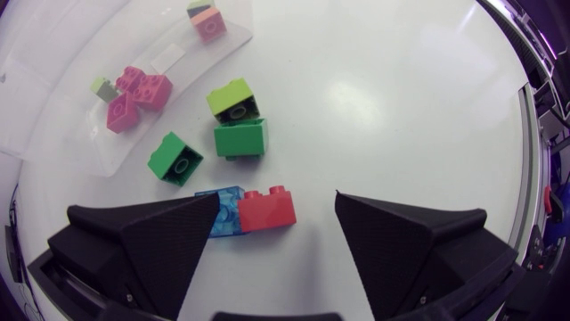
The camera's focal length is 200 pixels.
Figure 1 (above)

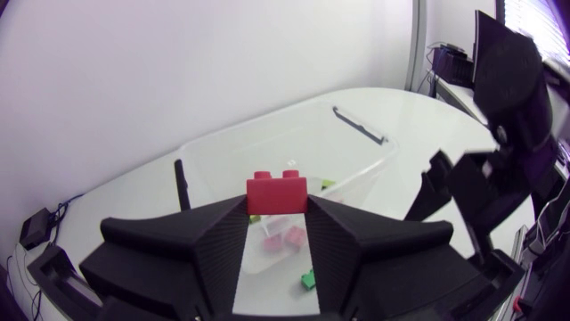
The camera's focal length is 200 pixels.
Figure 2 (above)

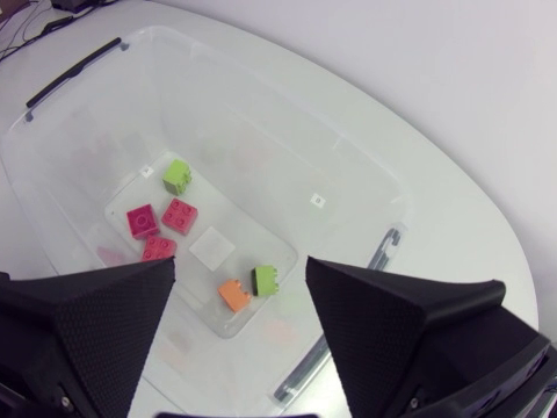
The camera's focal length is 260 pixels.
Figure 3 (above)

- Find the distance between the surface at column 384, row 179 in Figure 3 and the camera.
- From where the picture was taken, the surface at column 384, row 179 in Figure 3 is about 6.6 inches away.
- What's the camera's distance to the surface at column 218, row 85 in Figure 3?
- The surface at column 218, row 85 in Figure 3 lies at roughly 7.8 inches from the camera.
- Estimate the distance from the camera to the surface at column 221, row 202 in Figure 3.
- Measured from the camera, the surface at column 221, row 202 in Figure 3 is 12.7 inches away.
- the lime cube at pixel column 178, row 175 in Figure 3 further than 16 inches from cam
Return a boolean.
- false
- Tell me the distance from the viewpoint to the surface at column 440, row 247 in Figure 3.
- In camera coordinates, the surface at column 440, row 247 in Figure 3 has a depth of 14.3 inches.
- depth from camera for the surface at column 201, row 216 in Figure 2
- The distance between the lens and the surface at column 201, row 216 in Figure 2 is 2.5 inches.
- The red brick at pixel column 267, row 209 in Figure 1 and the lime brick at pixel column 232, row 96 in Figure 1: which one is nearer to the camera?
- Of the red brick at pixel column 267, row 209 in Figure 1 and the lime brick at pixel column 232, row 96 in Figure 1, the camera is closer to the red brick.
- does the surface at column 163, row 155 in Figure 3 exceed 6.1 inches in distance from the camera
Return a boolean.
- true
